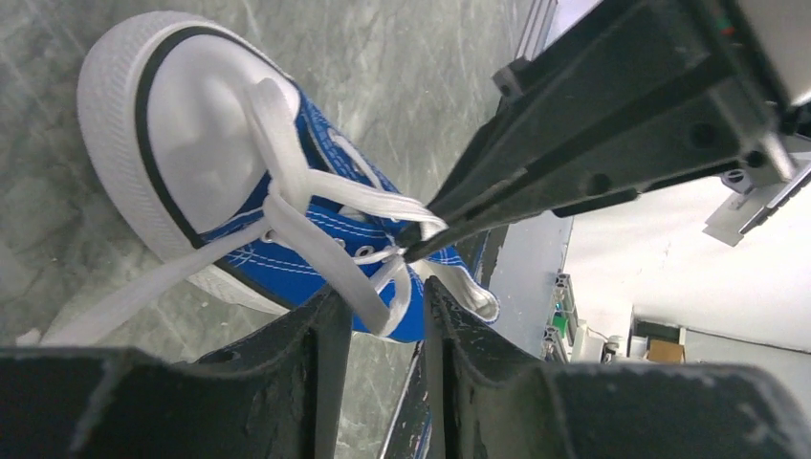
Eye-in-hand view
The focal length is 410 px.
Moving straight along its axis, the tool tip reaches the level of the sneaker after 1 inch.
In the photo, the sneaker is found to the left of the gripper.
